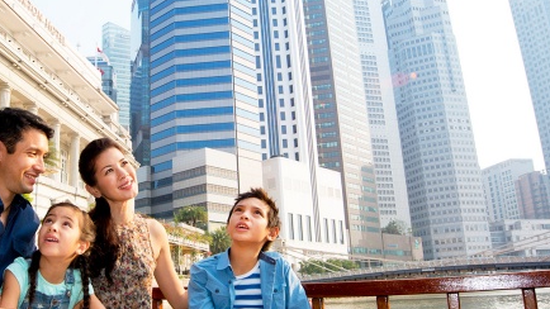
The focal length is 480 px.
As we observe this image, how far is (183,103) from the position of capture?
220 feet

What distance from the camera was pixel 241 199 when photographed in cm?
260

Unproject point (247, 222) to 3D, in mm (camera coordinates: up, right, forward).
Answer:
(-352, -146, 2489)

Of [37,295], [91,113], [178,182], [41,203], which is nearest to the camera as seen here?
[37,295]

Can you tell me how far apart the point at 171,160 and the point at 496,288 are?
63909 mm

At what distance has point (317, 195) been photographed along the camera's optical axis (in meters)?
79.6

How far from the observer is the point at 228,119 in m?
66.4

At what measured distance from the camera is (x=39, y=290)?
2.01 metres

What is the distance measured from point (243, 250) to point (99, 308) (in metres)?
0.79

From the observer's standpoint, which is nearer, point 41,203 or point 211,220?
point 41,203

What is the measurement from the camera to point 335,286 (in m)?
2.74

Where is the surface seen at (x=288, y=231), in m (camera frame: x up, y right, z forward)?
(-10.91, 1.74, 68.61)

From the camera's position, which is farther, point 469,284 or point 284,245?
point 284,245

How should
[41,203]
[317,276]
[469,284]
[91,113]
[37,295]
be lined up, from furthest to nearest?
[317,276] > [91,113] > [41,203] > [469,284] > [37,295]

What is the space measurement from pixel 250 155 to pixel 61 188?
1581 inches

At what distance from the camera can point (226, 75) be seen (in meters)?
67.8

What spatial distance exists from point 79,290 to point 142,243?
49cm

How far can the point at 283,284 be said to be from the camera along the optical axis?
8.07 feet

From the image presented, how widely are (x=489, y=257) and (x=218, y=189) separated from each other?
1286 inches

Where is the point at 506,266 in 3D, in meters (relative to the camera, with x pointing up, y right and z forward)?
(-9.80, 20.01, 43.31)

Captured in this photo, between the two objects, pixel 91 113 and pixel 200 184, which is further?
pixel 200 184

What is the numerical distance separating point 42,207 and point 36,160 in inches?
1039

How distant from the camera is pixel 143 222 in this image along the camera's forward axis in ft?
8.89
